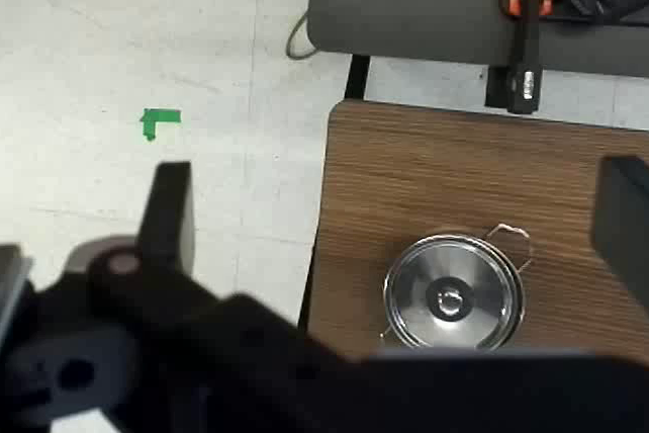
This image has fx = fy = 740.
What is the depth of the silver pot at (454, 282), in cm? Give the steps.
Real span ≈ 10.7 cm
Edges: (384, 283), (523, 287)
Apparent span = sqrt((523 - 384)^2 + (287 - 283)^2) = 139 px
Distance from the camera = focal length * real span / apparent span = 740 * 10.7 / 139 = 57.0 cm
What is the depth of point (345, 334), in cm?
63.3
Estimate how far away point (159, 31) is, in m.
1.438
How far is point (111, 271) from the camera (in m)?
0.111
